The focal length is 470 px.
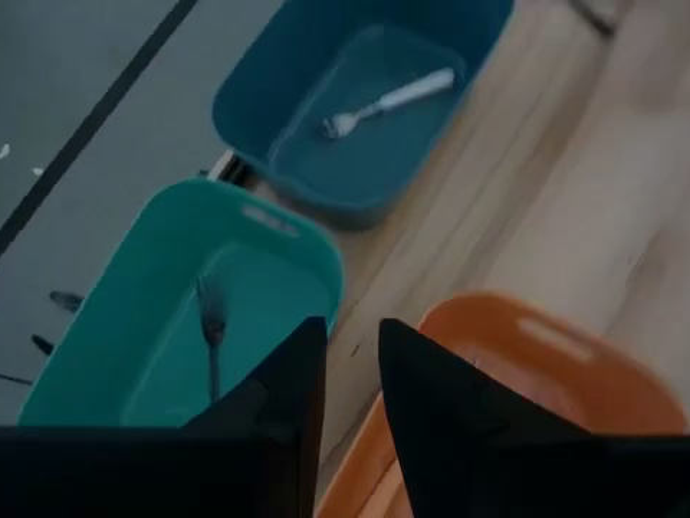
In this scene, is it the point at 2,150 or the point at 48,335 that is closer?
the point at 48,335

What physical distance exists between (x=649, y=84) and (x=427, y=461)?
0.566m

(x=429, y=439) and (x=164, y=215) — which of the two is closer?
(x=429, y=439)

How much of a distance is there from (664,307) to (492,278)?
0.154 m

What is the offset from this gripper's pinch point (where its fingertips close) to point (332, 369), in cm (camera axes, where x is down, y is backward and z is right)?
(8.6, -33.9, -1.6)

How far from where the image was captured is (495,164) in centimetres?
49.3

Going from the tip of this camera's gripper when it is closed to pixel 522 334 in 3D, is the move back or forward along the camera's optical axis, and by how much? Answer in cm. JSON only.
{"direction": "forward", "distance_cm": 26.8}

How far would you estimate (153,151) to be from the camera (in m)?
1.508

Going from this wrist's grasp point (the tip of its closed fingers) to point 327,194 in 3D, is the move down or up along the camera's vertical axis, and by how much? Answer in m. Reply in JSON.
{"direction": "up", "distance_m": 0.088}

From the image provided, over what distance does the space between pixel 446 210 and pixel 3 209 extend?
1.623 metres

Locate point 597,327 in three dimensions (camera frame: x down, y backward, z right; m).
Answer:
(0.063, -0.440, 0.232)

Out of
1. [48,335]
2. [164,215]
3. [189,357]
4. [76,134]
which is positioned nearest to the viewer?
[164,215]

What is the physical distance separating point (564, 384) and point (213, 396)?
322mm

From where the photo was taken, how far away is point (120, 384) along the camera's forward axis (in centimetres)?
43.0

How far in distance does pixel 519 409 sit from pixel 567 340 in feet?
1.023

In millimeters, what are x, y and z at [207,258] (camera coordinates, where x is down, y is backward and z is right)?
(-1, -478, -144)

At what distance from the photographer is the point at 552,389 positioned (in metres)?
0.422

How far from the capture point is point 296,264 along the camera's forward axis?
46.5cm

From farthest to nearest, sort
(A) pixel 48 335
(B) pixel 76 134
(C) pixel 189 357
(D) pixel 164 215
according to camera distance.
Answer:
(B) pixel 76 134 > (A) pixel 48 335 > (C) pixel 189 357 > (D) pixel 164 215

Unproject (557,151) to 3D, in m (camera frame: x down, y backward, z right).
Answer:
(-0.110, -0.491, 0.217)

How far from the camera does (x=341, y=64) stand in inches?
21.14

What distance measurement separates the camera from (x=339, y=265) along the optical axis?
35.1 centimetres

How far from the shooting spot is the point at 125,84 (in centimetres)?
160.3

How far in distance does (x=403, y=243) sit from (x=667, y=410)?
25.2 centimetres

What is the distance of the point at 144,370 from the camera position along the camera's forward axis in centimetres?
45.3

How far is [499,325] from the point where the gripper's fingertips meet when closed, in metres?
0.302

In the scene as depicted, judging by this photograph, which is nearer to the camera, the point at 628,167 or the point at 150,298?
the point at 150,298
